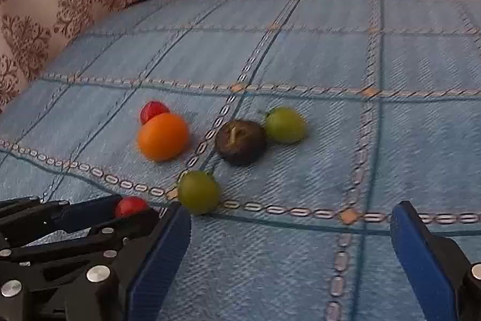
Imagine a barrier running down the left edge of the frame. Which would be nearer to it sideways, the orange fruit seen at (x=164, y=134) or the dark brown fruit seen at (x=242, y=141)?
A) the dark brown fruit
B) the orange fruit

B

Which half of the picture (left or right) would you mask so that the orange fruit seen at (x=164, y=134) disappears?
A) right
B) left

B

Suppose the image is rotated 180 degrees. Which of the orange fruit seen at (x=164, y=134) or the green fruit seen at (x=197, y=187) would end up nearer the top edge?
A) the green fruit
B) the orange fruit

A

